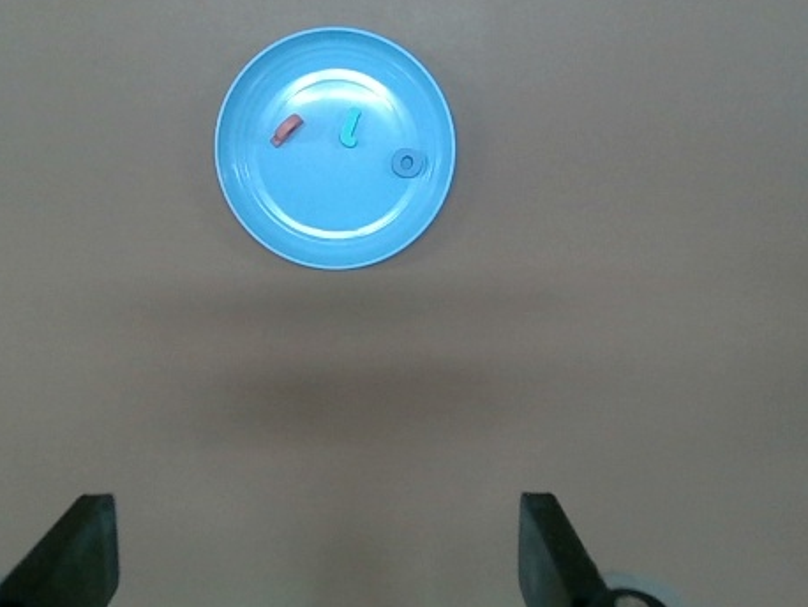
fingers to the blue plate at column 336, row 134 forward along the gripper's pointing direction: 17in.
